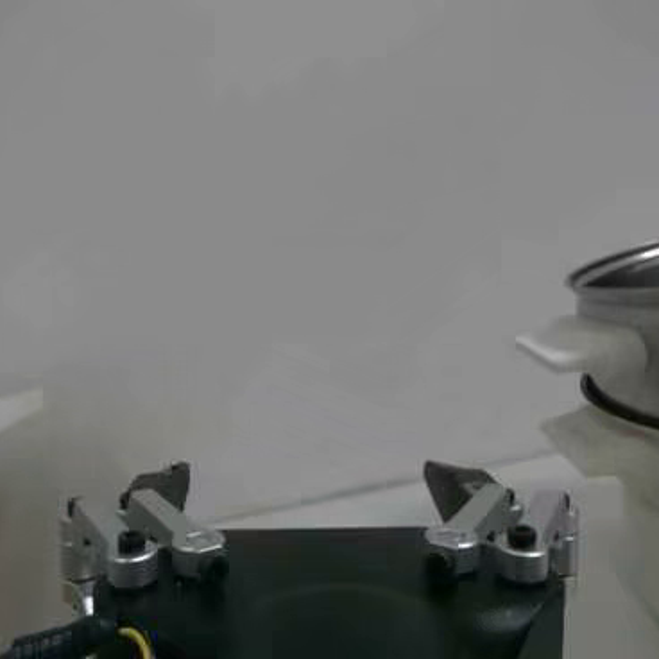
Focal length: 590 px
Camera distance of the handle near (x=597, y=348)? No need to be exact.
It's about 30 centimetres away.
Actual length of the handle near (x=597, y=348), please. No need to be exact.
Around 7 centimetres, longest side.
